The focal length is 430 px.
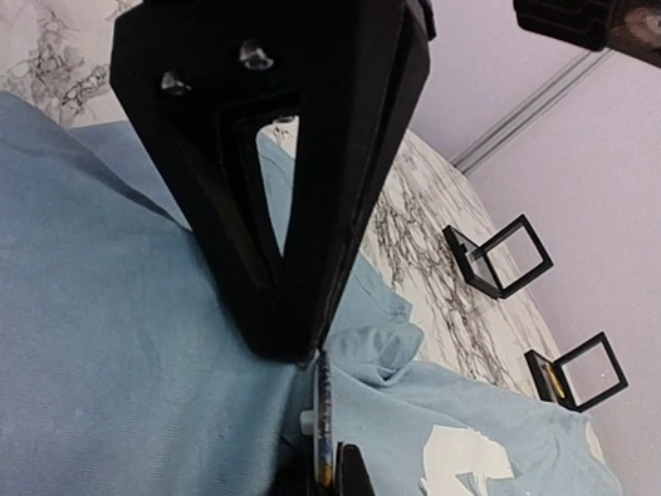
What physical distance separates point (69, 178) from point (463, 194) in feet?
1.959

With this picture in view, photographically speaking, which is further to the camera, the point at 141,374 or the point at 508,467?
the point at 508,467

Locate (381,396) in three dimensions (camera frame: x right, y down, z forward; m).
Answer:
(0.023, 0.066, 0.186)

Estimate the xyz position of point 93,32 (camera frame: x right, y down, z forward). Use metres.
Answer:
(-0.138, -0.129, 0.208)

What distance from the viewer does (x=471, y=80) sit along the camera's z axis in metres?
0.684

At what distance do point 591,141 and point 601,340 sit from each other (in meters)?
0.398

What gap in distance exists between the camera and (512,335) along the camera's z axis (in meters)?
0.413

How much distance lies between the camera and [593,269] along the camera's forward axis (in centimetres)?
58.0

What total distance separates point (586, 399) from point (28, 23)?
57.8 centimetres

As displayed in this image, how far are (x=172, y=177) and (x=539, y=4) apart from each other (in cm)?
9.0

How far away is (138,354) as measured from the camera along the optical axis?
0.114 metres

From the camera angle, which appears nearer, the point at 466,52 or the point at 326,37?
the point at 326,37

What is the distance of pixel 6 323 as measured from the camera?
3.56 inches

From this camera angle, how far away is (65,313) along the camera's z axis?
10.5 cm

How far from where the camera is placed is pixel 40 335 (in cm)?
9.6

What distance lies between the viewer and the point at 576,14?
0.074 m

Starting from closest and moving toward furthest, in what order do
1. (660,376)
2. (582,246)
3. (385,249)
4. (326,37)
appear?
(326,37)
(385,249)
(660,376)
(582,246)

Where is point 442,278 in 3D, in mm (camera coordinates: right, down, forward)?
(95, 25, 359)

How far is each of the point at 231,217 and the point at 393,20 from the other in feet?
0.177

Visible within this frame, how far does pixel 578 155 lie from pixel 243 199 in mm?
725

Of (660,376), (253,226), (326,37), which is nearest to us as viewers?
(326,37)

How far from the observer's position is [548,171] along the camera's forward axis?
2.257 feet
